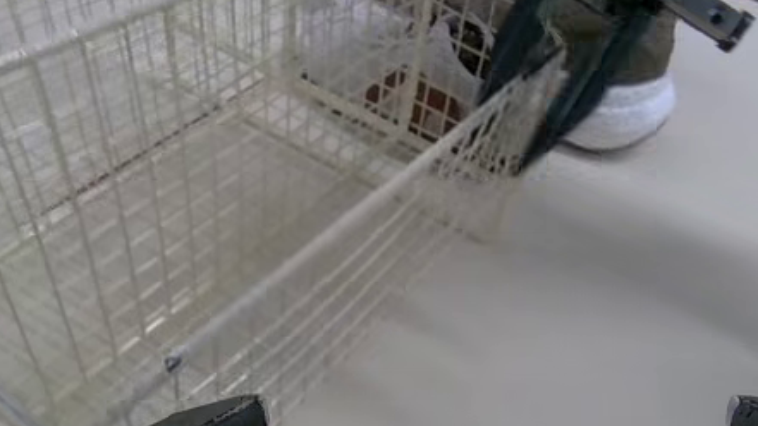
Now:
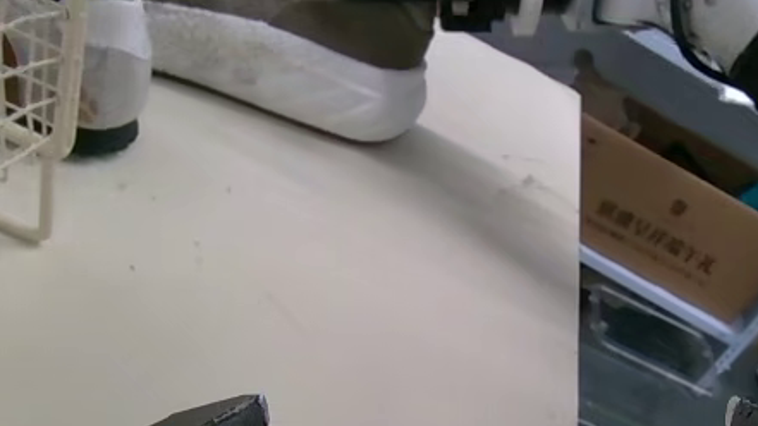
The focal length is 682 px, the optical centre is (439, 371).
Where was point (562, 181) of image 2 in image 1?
out of view
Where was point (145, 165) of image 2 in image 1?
[535, 183]
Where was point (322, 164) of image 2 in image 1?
[656, 170]
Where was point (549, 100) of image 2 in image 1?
out of view
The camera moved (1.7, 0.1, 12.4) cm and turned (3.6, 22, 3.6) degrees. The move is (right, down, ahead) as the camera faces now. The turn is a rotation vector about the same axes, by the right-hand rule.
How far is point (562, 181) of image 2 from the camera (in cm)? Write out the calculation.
Match in image 1: out of view, so can't triangulate
Depth by eye ≈ 49.0 cm
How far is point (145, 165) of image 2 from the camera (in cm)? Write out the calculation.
Match in image 1: (535, 183)
Lens distortion: small
Without the rotation = (535, 183) rotated by (-3.6, -22, -3.6) degrees = (259, 228)
Parallax in x = 259 − 145 = 114 px
Pixels from centre = 259 − 439 = -180 px
Depth = (focal length × move right − pixels from centre × move ahead) ÷ parallax = (682 × 1.7 − (-180) × 12.4) ÷ 114 = (1159.4 − (-2232)) ÷ 114 = 3391.4 ÷ 114 = 29.7 cm
